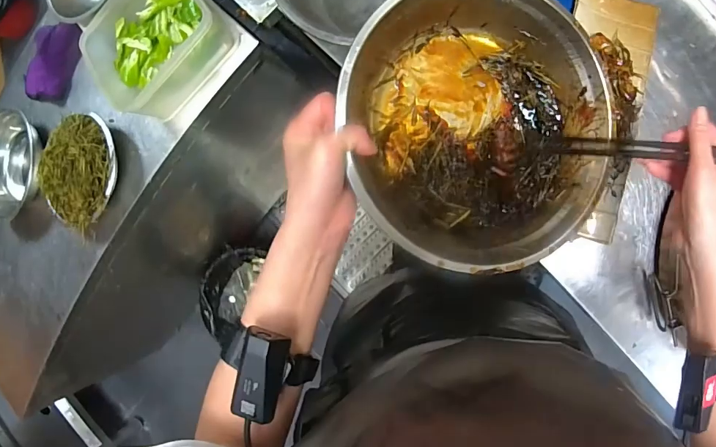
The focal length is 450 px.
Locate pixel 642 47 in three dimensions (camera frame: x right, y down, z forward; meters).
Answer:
(0.371, -0.234, 0.475)

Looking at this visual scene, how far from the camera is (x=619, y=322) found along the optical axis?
0.54 m

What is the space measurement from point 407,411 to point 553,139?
326 millimetres

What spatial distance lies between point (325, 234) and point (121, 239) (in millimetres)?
517

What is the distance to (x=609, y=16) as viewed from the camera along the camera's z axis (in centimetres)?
48.2

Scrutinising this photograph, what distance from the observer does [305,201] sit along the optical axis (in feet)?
1.09

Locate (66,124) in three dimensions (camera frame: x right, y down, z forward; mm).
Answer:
(-469, -150, 596)

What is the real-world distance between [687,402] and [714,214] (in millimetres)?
153

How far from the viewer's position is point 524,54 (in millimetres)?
428

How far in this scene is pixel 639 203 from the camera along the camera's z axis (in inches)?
20.77

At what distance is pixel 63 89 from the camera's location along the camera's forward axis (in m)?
0.67

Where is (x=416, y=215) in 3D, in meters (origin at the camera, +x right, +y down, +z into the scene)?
(0.055, -0.008, 0.428)

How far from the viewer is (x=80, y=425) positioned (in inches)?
49.82

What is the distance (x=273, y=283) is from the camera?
0.34 metres

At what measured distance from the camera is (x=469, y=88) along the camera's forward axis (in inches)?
17.28
